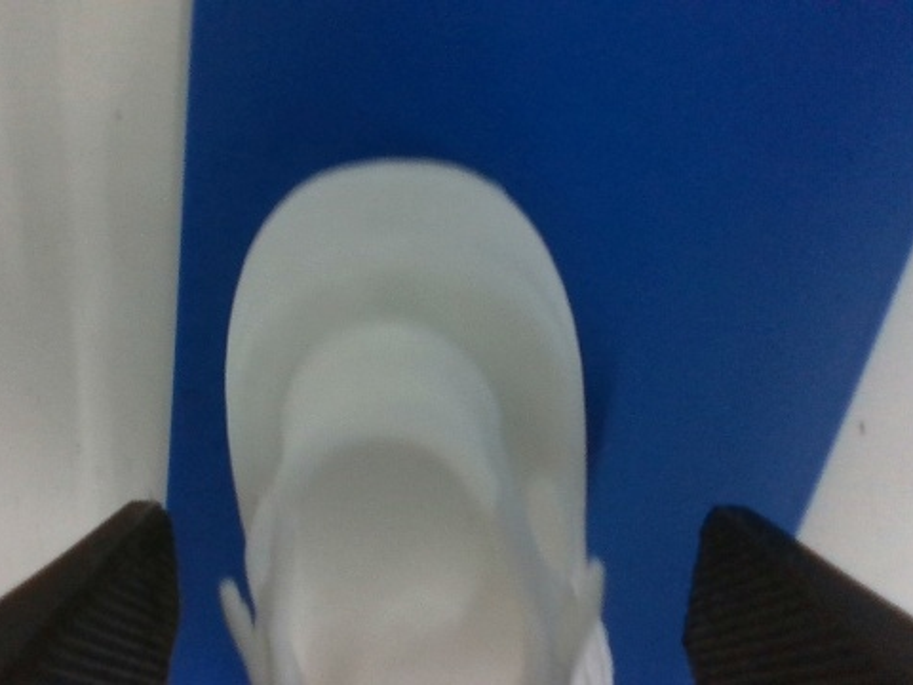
Q1. With a tolerance of 2.9cm, is the gripper pointed at the point at <413, 438>? True or false?
A1. true

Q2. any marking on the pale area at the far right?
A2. Yes, there's a small dark speck on it.

Q3. What's the distance to the point at <413, 438> from the camera position in cm?
A3. 13.0cm

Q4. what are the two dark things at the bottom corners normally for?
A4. They look like gripper fingers, used for grasping and holding objects.

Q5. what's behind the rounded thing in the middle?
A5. A plain, dark blue surface with whitish areas on either side.

